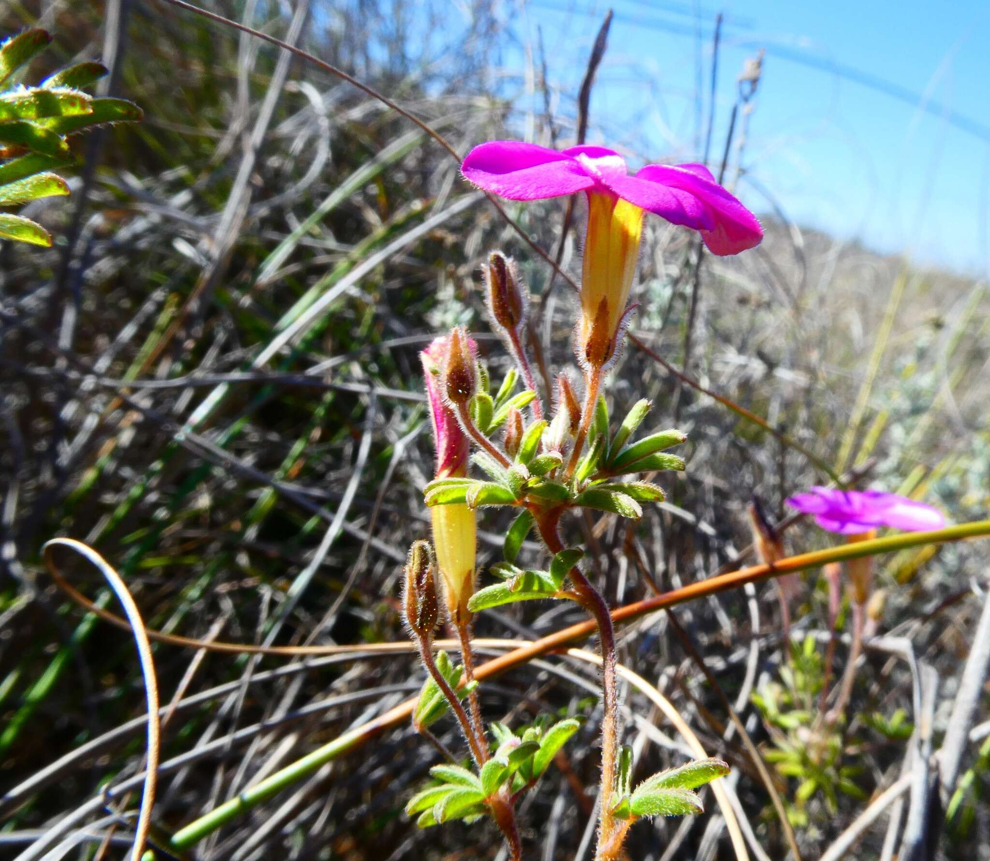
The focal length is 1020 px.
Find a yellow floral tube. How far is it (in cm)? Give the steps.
Location: (607, 273)
Opposite edges: (595, 364), (617, 198)
Size in pixels = √((617 - 595)² + (364 - 198)²) = 167 px
Real size ≈ 1.9 cm
Distance from the camera = focal length × real size / size in pixels = 1020 × 1.9 / 167 = 11.6 cm
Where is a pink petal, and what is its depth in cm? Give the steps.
Location: (524, 170)
Opposite edges: (461, 165), (596, 180)
Size in pixels = √((596 - 461)² + (180 - 165)²) = 136 px
Real size ≈ 1.4 cm
Distance from the camera = focal length × real size / size in pixels = 1020 × 1.4 / 136 = 10.5 cm
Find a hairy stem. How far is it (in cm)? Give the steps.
Location: (607, 682)
Opposite edges: (560, 511), (611, 856)
Size in pixels = √((611 - 560)² + (856 - 511)²) = 349 px
Real size ≈ 3.6 cm
Distance from the camera = focal length × real size / size in pixels = 1020 × 3.6 / 349 = 10.5 cm
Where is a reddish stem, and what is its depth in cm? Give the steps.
Location: (452, 703)
Opposite edges: (417, 638), (484, 763)
Size in pixels = √((484 - 417)² + (763 - 638)²) = 142 px
Real size ≈ 1.5 cm
Distance from the camera = focal length × real size / size in pixels = 1020 × 1.5 / 142 = 10.8 cm
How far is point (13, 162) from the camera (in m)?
0.11
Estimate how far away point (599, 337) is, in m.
0.12
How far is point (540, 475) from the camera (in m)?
0.11
